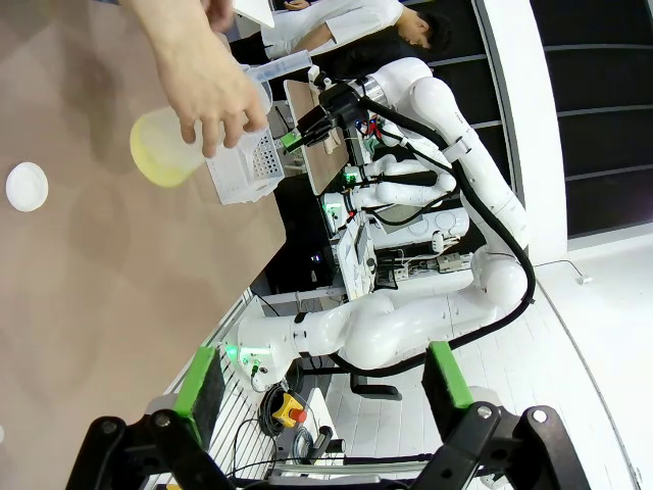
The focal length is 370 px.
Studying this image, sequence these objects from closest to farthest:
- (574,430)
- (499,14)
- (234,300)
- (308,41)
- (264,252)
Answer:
(234,300) < (264,252) < (308,41) < (574,430) < (499,14)

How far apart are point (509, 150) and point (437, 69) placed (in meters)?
1.446

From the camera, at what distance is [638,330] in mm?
2742

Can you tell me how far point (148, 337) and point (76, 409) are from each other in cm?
16.0

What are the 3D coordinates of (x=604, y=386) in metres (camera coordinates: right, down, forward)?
(2.441, 1.175, 2.396)

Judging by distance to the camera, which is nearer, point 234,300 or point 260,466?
point 234,300

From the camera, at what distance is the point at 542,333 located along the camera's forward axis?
3304 millimetres

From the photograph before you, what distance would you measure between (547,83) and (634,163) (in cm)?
183.1

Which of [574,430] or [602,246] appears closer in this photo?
[574,430]

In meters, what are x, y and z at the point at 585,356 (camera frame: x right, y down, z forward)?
(2.477, 0.999, 2.790)

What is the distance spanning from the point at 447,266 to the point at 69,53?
4904mm

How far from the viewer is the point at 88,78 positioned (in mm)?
398

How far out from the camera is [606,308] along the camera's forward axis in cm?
322.8

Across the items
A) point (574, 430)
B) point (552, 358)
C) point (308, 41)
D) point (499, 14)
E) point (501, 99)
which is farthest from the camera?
point (501, 99)

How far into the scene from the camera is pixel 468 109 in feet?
14.534

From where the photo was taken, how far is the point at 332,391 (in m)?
3.458

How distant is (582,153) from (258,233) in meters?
4.980

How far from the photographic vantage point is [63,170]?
14.07 inches

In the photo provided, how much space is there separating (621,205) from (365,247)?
14.418 ft

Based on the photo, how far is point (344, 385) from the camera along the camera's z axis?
349.6 cm

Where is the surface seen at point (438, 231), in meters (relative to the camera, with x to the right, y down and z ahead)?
(0.938, -0.168, 2.946)

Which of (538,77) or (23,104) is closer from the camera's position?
(23,104)

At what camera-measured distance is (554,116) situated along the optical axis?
152.99 inches
